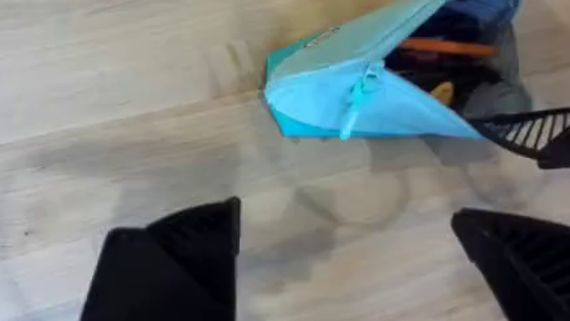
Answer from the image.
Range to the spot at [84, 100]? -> Roughly 39.0 cm.
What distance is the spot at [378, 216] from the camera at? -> Roughly 46.4 cm.
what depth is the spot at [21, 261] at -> Roughly 36.9 cm.
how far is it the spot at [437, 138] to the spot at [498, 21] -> Roughly 11.6 cm.
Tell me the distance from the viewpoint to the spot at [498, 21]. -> Roughly 45.5 cm.
